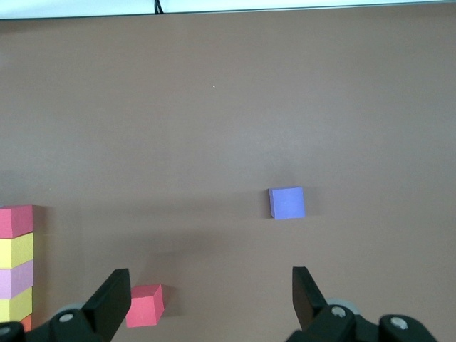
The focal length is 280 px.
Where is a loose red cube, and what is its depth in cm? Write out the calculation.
Position in the image: (144, 305)
Endpoints: (146, 285), (146, 326)
Span in pixels = 326 - 285 = 41 px
Physical span: about 8.1 cm
Depth = focal length * physical span / span in pixels = 280 * 8.1 / 41 = 55.3 cm
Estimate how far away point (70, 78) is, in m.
0.61
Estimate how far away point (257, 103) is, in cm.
60.2
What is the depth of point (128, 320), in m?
0.55
